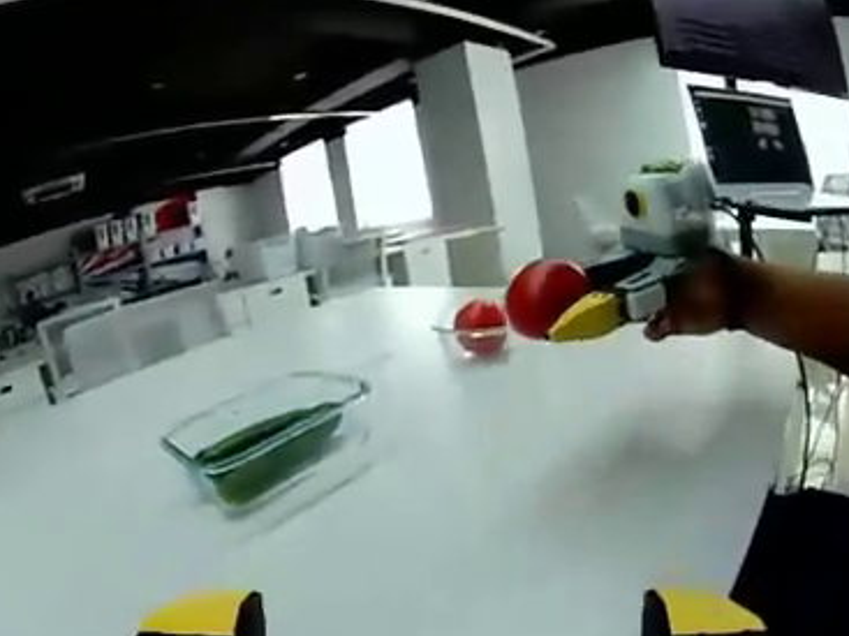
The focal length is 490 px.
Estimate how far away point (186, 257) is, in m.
5.702
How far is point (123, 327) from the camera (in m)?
1.040
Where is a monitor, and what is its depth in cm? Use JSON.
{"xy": [750, 130], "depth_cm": 83.7}
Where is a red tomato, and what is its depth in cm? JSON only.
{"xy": [544, 290], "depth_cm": 35.4}
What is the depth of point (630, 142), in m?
4.249
